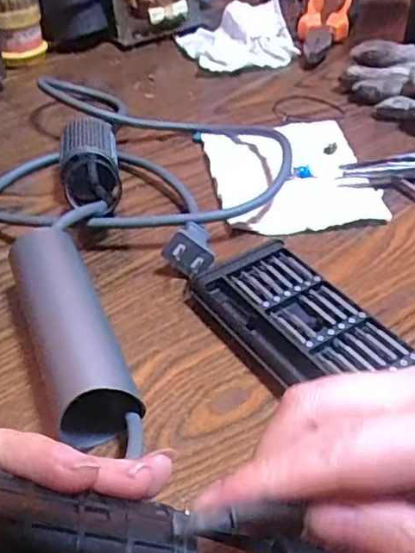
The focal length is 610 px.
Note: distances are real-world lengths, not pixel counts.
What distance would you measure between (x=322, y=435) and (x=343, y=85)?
41.9 cm

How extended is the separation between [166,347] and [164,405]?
0.039 m

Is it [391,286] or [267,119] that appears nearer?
[391,286]

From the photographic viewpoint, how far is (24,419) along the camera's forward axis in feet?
0.932

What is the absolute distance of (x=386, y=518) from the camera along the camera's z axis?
0.151 m

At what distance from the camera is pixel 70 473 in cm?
13.0

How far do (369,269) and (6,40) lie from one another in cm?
38.2

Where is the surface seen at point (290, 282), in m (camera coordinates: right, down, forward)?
(0.045, 0.004, 0.333)

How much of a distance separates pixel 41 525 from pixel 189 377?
18.4cm

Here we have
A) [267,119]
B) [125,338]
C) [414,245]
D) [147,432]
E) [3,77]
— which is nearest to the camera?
[147,432]

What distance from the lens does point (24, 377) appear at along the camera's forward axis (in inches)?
11.92

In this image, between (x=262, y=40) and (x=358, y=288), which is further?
(x=262, y=40)

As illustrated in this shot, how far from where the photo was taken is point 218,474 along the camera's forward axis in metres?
0.261

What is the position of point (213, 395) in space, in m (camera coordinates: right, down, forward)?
(0.003, 0.059, 0.293)

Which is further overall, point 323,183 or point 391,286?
point 323,183

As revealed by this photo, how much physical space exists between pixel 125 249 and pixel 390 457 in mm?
262

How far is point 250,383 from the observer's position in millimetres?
298

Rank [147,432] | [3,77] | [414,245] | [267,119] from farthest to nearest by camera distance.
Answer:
[3,77] → [267,119] → [414,245] → [147,432]

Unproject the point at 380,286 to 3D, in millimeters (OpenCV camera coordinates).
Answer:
(100, 7, 351)

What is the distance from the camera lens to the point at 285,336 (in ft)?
1.000

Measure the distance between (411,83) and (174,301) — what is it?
27.8 cm

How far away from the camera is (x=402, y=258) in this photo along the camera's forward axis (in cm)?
37.1

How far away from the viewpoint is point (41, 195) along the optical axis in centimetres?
42.8
